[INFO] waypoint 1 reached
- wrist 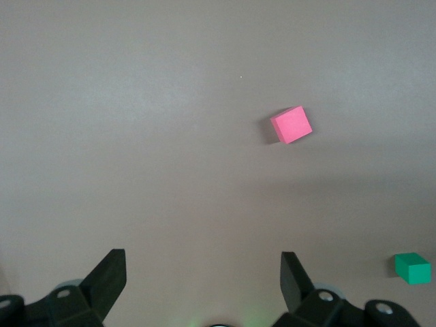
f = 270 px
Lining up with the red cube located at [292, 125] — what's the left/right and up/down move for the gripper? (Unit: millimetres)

157 millimeters to the right; 112 millimeters up

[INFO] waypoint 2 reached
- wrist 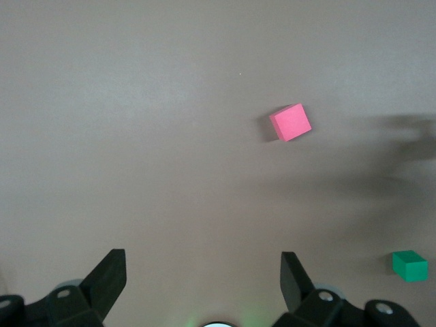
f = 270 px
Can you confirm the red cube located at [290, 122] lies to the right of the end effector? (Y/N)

Y

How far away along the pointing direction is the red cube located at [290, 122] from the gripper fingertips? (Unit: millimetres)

about 389 millimeters

